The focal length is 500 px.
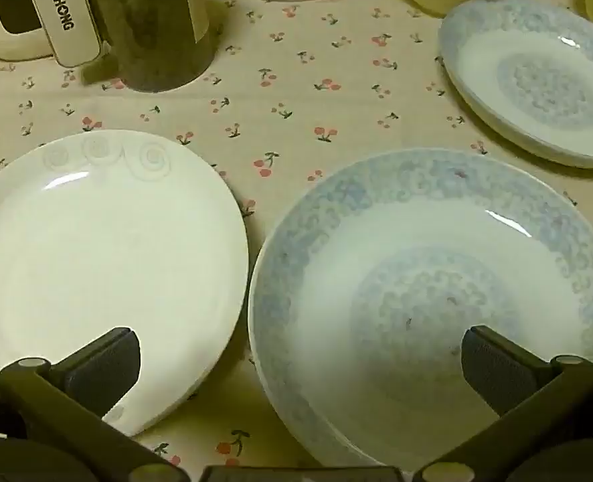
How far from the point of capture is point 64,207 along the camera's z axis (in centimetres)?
25.7

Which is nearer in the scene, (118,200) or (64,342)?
(64,342)

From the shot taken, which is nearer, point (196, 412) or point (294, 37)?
point (196, 412)

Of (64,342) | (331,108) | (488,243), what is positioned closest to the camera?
(64,342)

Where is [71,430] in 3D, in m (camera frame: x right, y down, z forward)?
(-0.036, 0.031, 0.070)

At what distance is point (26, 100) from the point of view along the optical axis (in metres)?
0.322

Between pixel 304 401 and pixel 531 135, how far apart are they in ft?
0.637

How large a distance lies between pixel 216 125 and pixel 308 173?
0.226 ft

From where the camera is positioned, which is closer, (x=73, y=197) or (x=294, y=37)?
(x=73, y=197)

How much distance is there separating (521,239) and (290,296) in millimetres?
124

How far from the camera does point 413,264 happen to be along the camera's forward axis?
0.779ft

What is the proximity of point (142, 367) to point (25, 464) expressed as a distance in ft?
0.530

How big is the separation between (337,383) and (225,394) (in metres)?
0.049

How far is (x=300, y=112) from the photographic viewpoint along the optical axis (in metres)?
0.304

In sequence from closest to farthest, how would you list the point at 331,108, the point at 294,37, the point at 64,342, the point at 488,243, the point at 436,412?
the point at 436,412, the point at 64,342, the point at 488,243, the point at 331,108, the point at 294,37

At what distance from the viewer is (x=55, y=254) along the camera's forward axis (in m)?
0.246

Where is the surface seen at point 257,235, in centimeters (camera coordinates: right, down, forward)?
(-2.0, -0.3, 25.7)

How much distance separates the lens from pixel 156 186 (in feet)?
0.843

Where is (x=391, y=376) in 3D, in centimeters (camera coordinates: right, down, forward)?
(4.1, 5.9, 20.8)

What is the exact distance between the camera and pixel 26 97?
1.065 feet

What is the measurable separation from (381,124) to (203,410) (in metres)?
0.195

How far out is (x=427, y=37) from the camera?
349mm

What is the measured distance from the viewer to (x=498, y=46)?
33.6 cm
